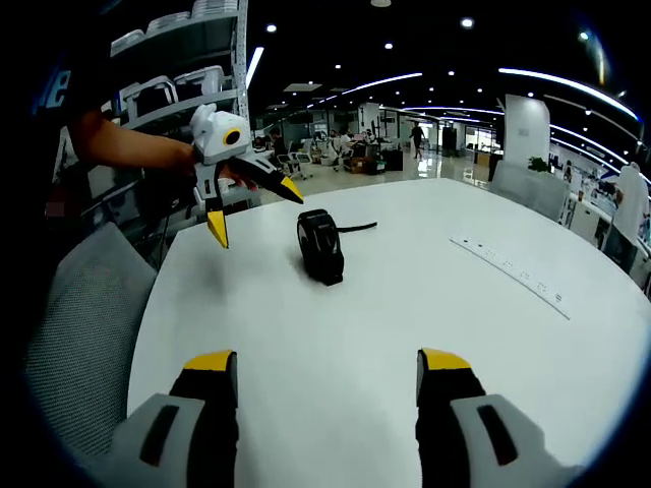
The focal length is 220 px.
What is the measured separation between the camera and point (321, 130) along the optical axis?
5.326 m

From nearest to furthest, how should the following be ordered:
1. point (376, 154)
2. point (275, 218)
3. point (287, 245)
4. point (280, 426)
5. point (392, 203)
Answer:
point (280, 426)
point (287, 245)
point (275, 218)
point (392, 203)
point (376, 154)

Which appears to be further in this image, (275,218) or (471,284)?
(275,218)

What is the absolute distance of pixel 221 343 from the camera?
21.1cm

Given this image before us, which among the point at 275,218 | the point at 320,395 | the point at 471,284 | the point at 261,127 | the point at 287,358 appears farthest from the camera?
the point at 261,127

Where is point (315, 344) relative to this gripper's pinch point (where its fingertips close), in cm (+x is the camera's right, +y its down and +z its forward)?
(-1.9, 3.6, 8.8)

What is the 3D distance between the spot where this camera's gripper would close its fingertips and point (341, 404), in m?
0.077

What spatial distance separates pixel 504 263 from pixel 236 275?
0.476 m

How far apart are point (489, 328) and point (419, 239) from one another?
233 mm

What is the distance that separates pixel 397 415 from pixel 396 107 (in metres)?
6.868

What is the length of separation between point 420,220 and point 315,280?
314 millimetres

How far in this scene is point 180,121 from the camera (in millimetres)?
859

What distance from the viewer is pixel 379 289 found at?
28.3cm

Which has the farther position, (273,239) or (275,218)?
(275,218)

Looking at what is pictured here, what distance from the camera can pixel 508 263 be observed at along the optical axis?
0.302 meters

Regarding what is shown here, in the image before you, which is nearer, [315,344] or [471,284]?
[315,344]

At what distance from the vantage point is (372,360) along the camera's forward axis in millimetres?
191

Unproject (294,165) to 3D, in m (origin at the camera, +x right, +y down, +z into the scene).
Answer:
(-0.791, -1.934, 4.496)

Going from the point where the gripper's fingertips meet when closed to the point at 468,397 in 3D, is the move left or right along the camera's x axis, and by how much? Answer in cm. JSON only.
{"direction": "right", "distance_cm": 4.4}

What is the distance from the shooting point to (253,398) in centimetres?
15.7

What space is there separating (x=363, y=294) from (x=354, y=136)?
5418 mm

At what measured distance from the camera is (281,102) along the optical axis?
4.977 metres

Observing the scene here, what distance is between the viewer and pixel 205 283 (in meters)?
0.310

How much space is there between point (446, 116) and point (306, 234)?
7001 mm

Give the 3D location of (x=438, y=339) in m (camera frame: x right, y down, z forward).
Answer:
(0.120, 0.096, 0.202)

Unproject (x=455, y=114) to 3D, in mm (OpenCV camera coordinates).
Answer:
(3734, -4097, 4635)

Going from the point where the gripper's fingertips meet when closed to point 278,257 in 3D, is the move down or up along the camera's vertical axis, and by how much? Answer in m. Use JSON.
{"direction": "up", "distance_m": 0.051}
